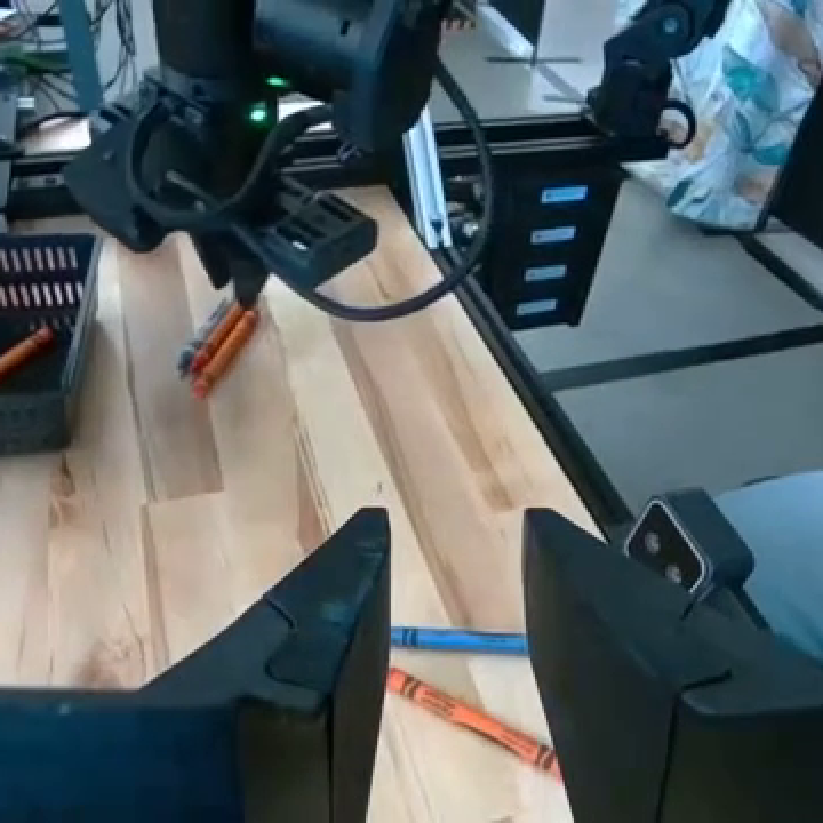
Q: How far is the orange-red crayon @ (490, 723) from where the fingertips are? Round it.
A: roughly 9 inches
Q: In the end effector frame, what up/down move lines me up with the blue crayon @ (414, 638)? Round it.
A: Estimate: 6 inches down.
